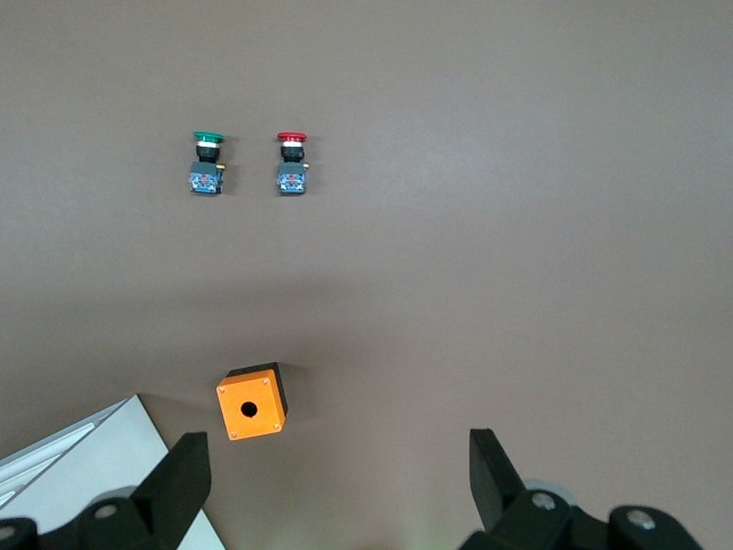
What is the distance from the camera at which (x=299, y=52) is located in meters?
0.581

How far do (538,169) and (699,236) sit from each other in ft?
0.830

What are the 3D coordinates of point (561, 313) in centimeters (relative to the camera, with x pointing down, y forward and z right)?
(5.3, 63.7, 27.8)

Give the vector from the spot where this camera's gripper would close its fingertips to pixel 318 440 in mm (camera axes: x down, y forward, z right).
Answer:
(184, 494, -64)

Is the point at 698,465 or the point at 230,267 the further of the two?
the point at 698,465

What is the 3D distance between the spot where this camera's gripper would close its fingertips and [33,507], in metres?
0.412

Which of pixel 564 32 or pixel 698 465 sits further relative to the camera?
pixel 698 465

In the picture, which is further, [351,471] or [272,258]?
[351,471]

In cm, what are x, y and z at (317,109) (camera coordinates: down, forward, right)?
(-22.4, 59.3, -6.9)

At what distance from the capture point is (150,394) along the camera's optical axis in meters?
0.643

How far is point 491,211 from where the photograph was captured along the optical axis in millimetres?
615

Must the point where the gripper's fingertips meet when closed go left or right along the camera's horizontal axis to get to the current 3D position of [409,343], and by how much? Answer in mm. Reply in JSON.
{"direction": "right", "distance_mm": 69}

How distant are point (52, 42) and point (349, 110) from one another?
0.396 metres

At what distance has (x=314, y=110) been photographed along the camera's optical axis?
0.593 meters

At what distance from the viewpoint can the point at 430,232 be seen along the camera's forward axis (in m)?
0.618

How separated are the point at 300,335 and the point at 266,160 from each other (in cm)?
24.6

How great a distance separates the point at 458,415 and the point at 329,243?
31.7 centimetres

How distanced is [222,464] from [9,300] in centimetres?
38.2

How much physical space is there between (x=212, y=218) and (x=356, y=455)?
15.90 inches

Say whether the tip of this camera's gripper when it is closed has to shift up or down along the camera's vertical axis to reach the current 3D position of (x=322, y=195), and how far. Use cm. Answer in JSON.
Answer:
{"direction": "up", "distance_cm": 17.1}

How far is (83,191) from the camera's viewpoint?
0.601 metres

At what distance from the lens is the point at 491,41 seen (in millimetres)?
582

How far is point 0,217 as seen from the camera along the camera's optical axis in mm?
603

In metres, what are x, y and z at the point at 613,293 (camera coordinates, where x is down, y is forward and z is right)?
(0.025, 0.634, 0.351)

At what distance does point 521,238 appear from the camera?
621 mm
